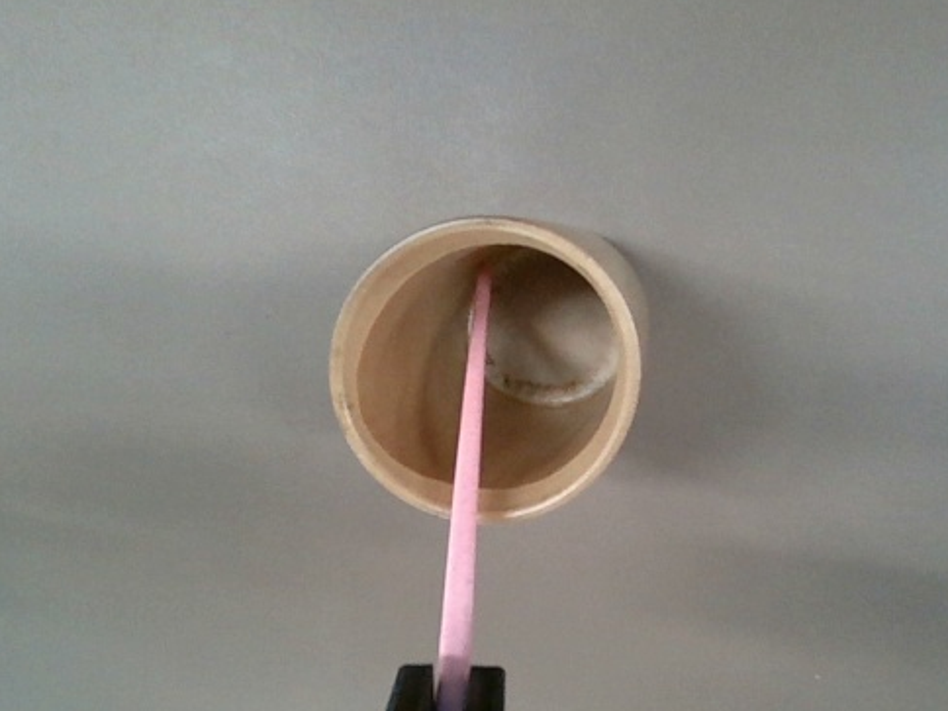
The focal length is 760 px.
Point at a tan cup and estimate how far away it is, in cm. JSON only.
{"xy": [567, 300], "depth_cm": 29.8}
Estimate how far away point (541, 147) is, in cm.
29.6
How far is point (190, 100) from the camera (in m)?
0.32
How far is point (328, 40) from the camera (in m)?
0.30
